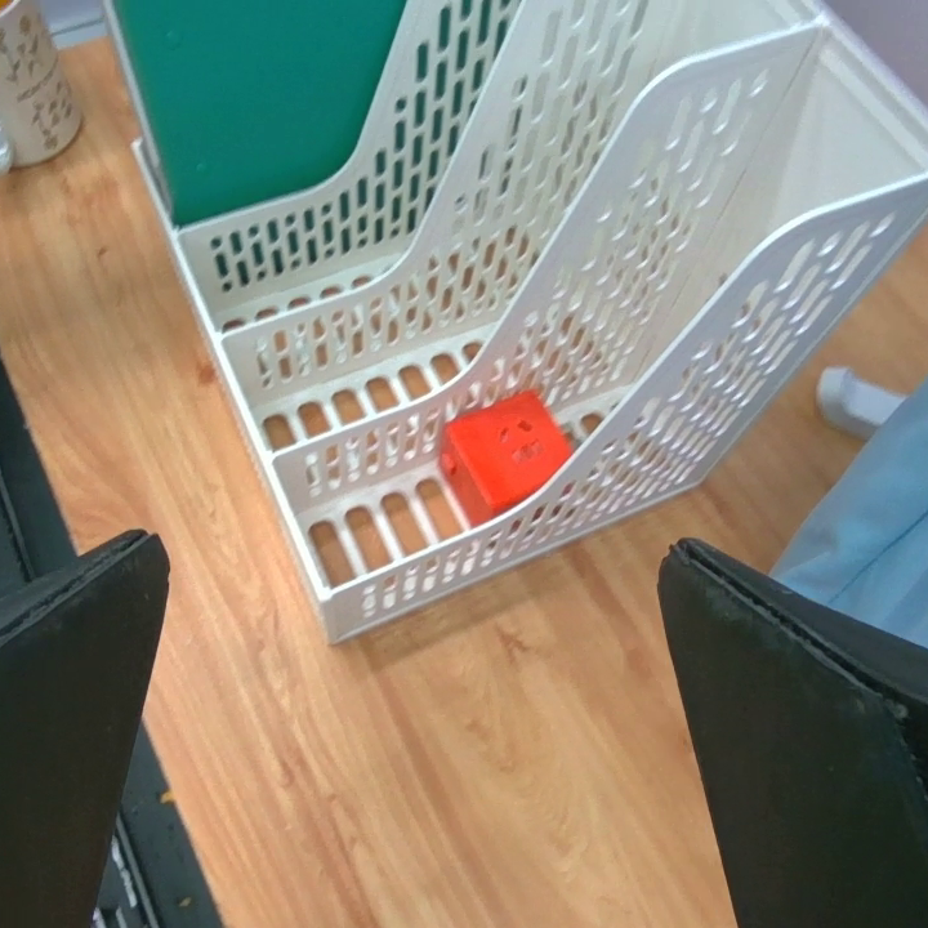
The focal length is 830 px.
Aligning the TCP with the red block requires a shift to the right.
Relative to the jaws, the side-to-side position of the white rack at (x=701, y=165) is 4.9 inches to the right.
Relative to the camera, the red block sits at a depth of 18.3 inches.
